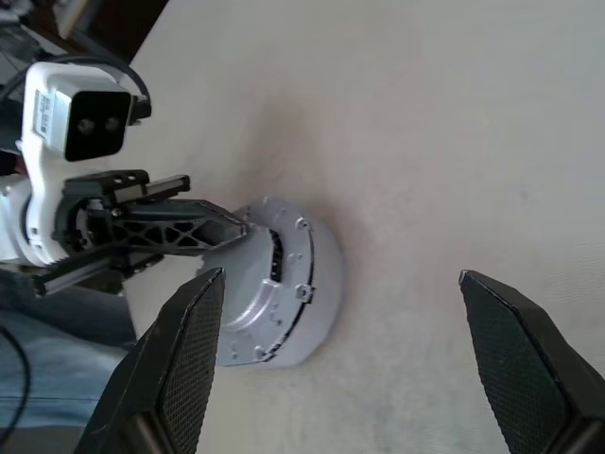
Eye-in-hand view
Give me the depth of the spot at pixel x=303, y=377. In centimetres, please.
19.2 centimetres.

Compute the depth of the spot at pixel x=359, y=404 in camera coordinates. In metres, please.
0.171 metres.

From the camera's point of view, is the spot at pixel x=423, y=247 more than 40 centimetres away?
No.

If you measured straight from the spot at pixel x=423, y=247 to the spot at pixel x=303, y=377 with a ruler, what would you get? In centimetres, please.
9.0 centimetres.

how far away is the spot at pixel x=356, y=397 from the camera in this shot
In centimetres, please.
17.2 centimetres.

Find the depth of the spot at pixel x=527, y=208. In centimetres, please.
15.2 centimetres.

